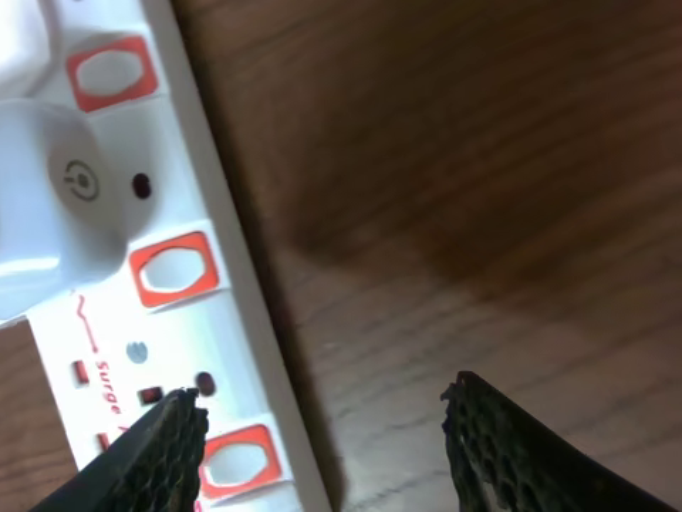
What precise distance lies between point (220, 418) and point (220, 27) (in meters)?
0.111

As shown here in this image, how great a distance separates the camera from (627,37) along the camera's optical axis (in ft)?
0.368

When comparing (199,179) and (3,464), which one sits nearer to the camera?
(199,179)

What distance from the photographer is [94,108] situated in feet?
0.383

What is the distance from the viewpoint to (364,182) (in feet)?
0.424

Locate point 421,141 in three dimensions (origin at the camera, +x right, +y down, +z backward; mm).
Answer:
(21, -31, -125)

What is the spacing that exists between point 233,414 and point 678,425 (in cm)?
11.2

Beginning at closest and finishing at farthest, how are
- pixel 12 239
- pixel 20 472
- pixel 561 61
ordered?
pixel 12 239, pixel 561 61, pixel 20 472

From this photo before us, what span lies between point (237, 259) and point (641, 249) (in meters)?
0.103

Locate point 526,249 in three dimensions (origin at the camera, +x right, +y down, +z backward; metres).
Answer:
(0.047, -0.002, -0.122)

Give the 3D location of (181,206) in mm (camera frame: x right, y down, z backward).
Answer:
(-42, -13, -119)

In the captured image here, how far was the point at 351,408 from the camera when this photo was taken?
138 millimetres

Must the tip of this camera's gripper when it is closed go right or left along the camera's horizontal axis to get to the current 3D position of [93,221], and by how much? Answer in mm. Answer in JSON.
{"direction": "left", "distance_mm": 47}

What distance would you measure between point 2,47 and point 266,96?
0.072 meters

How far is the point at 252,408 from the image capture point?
0.400ft

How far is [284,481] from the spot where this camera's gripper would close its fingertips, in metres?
0.040

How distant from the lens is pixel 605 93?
11.4 centimetres

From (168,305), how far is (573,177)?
0.108 meters

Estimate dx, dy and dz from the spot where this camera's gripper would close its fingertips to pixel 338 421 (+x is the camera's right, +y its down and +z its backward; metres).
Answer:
(0.006, 0.015, -0.044)

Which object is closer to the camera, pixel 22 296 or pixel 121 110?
pixel 22 296

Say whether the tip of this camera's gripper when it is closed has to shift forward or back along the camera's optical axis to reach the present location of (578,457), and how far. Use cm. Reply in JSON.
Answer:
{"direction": "back", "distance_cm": 2.9}

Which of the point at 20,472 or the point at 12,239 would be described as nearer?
the point at 12,239

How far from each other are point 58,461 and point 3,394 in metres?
0.034

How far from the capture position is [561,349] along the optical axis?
123mm

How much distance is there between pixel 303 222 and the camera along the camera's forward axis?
13.4 centimetres

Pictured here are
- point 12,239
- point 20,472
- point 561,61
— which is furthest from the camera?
point 20,472

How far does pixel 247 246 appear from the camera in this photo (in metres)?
0.139
